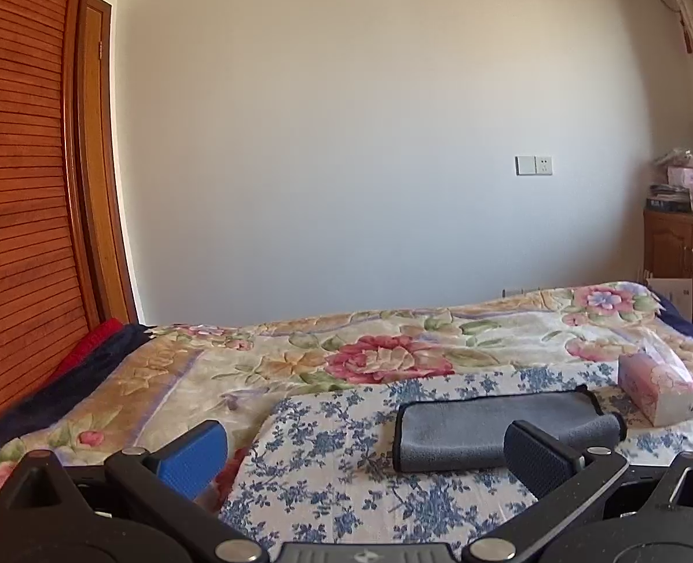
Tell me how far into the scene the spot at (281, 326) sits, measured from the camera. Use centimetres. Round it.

113

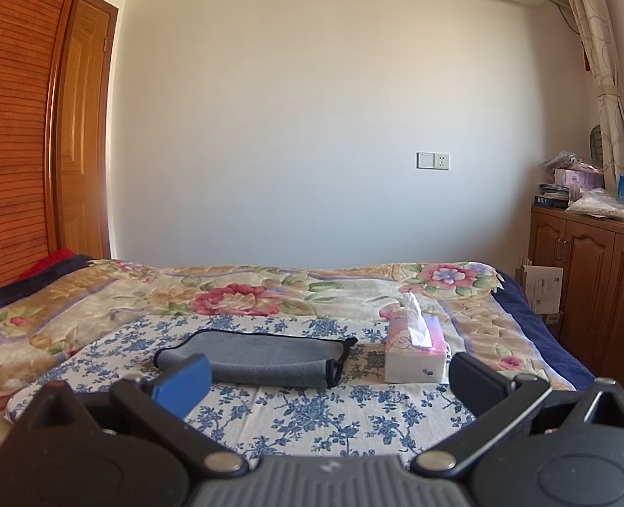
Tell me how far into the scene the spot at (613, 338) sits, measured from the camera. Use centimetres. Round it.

94

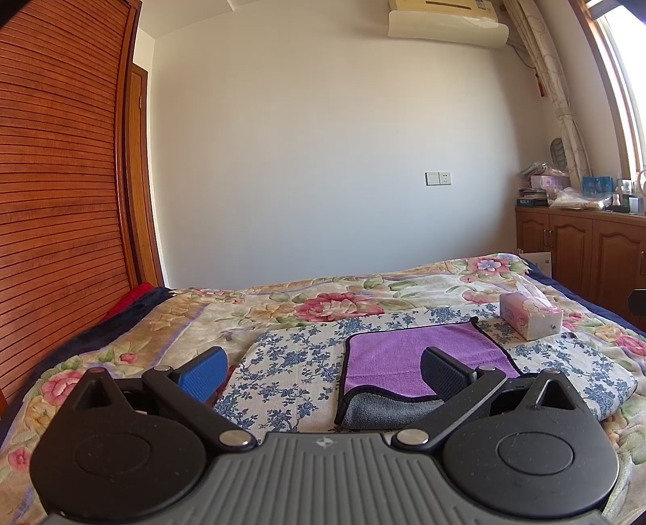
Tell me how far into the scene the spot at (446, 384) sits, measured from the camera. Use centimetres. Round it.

11

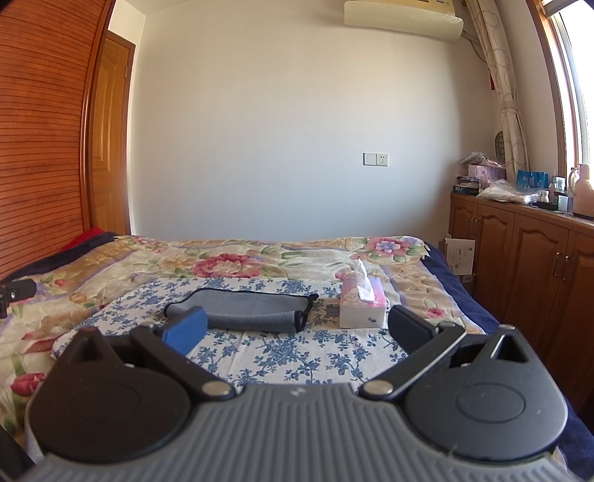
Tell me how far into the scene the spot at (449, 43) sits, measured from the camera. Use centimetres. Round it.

143

